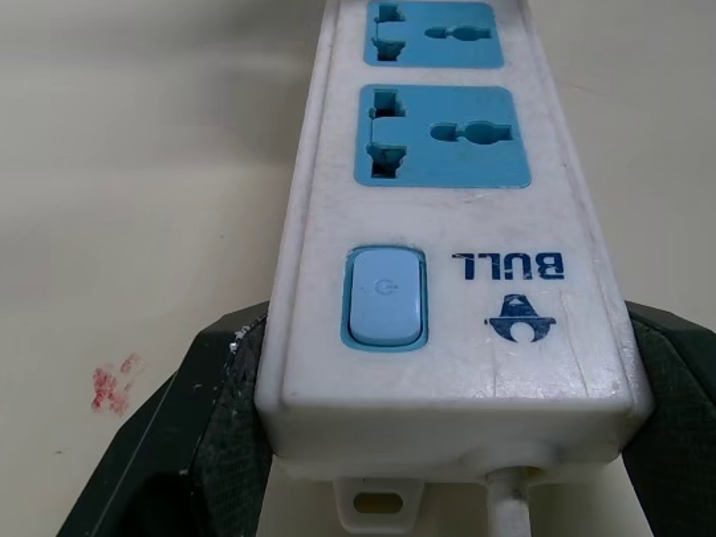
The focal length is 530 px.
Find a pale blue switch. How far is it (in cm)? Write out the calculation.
Pixel: (385, 310)
Edge pixels: (350, 297), (420, 297)
Span in pixels = 420 - 350 = 70 px
Real span ≈ 1.1 cm
Depth = focal length × real span / span in pixels = 530 × 1.1 / 70 = 8.3 cm
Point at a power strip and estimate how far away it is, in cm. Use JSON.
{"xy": [450, 344], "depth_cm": 7.6}
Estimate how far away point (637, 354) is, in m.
0.075
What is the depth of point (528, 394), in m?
0.070
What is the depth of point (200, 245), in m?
0.129
